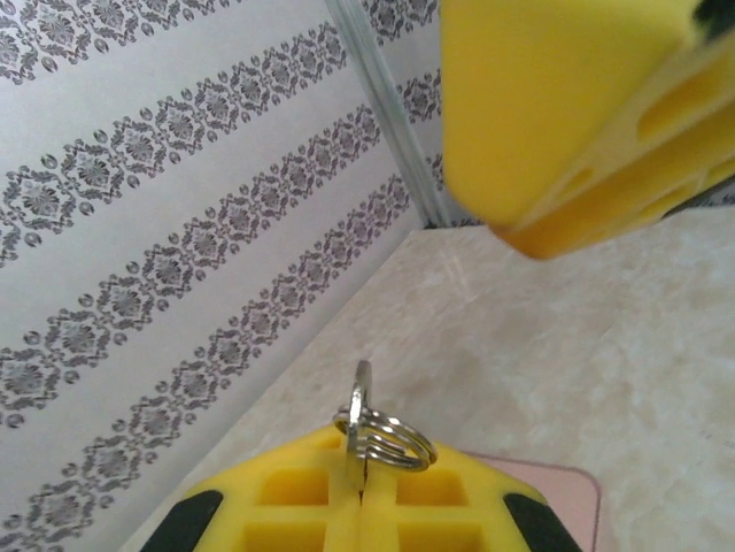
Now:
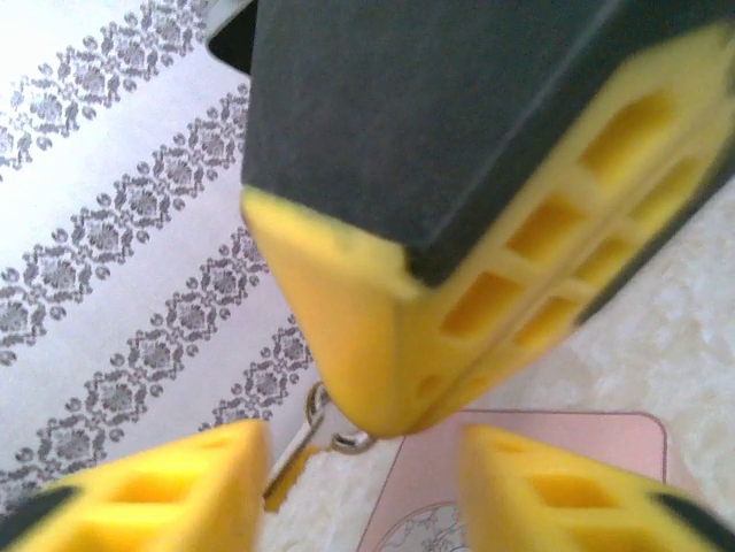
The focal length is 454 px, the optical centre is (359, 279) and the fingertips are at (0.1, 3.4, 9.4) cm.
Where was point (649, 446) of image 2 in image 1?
[584, 505]
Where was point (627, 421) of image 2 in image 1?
[568, 478]
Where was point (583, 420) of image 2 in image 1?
[529, 472]
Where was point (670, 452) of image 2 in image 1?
[601, 513]
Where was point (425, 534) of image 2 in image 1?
out of view
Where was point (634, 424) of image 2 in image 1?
[574, 482]
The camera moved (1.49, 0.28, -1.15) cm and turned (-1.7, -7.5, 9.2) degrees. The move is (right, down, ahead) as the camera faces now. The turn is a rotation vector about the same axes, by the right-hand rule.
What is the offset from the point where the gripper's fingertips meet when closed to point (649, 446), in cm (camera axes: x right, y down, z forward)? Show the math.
In image 1: (584, 505)
Lens distortion: small
With the camera's turn undone = (584, 505) rotated by (1.7, 7.5, -9.2) degrees = (695, 460)
Shift in x = 695 − 649 = 46 px
Pixels from centre = 695 − 359 = 336 px
Depth = (focal length × move right − pixels from centre × move ahead) ÷ shift = (454 × 1.49 − 336 × (-1.15)) ÷ 46 = (676.46 − (-386.4)) ÷ 46 = 1062.86 ÷ 46 = 23.1 cm
Right of the camera ≈ 15.0 cm
Down from the camera ≈ 8.6 cm
Offset = (right, down, depth) − fingertips = (15.0, 8.6, 23.1) − (0.1, 3.4, 9.4) = (14.9, 5.2, 13.7) cm
Between the fingers? no
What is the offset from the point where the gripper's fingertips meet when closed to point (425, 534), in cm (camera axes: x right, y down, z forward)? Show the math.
In image 1: out of view, so can't triangulate
Depth ≈ 27.4 cm
Right of the camera = (x − centre x) × depth ÷ focal length = (425 − 359) × 27.4 ÷ 454 = 4.0 cm
Down from the camera = (y − centre y) × depth ÷ focal length = (534 − 279) × 27.4 ÷ 454 = 15.4 cm
Offset = (right, down, depth) − fingertips = (4.0, 15.4, 27.4) − (0.1, 3.4, 9.4) = (3.9, 12.0, 18.0) cm
Between the fingers? no
